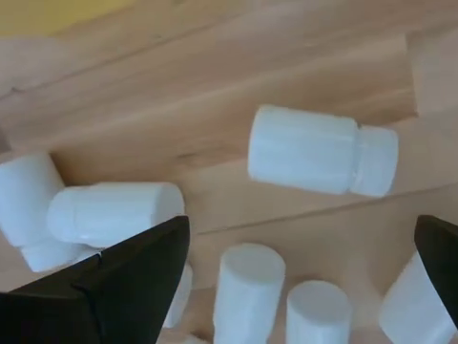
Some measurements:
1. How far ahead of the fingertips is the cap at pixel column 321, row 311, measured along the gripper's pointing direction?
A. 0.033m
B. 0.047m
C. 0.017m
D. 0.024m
B
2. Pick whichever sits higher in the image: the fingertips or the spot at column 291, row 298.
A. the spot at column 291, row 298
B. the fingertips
B
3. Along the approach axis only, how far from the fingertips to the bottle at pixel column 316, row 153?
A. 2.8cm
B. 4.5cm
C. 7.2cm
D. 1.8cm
B
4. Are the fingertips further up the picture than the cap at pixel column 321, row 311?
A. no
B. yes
B
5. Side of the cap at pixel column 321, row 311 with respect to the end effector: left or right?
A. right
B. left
A
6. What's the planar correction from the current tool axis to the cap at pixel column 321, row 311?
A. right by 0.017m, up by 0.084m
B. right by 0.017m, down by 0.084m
B
